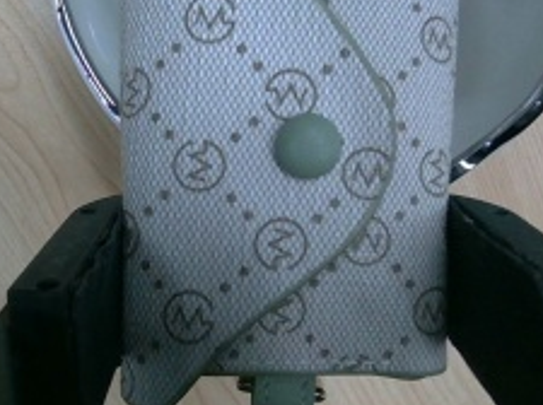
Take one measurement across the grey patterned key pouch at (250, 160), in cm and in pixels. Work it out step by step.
Physical span ≈ 5.3 cm
Endpoints: (124, 160), (447, 160)
Apparent span = 447 − 124 = 323 px
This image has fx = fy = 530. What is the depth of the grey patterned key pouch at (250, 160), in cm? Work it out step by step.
Depth = focal length × physical span ÷ apparent span = 530 × 5.3 ÷ 323 = 8.7 cm
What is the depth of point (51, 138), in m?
0.195
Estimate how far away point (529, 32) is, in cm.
12.5
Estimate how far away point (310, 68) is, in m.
0.083
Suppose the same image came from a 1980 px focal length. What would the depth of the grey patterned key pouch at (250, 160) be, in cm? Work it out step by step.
Depth = focal length × physical span ÷ apparent span = 1980 × 5.3 ÷ 323 = 32.5 cm
